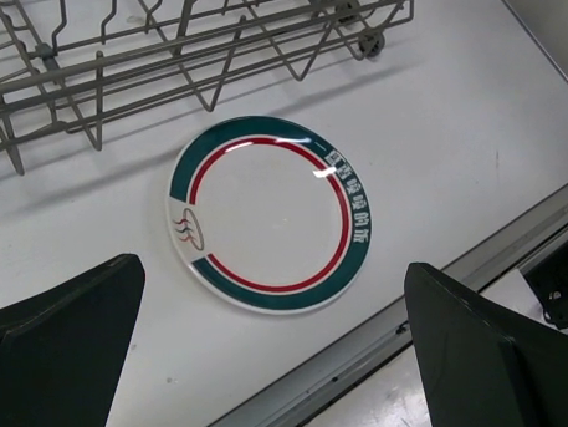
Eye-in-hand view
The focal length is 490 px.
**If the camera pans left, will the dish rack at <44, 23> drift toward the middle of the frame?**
yes

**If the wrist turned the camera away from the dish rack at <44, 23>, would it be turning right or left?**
right

